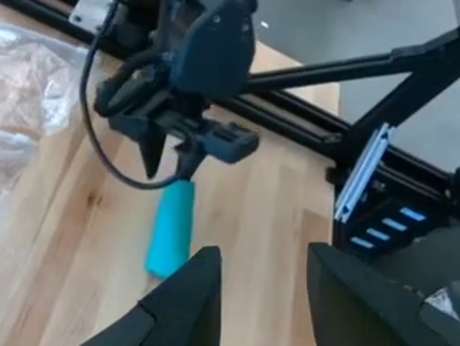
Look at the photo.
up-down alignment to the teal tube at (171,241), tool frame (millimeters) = down 176
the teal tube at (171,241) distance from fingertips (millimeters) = 401
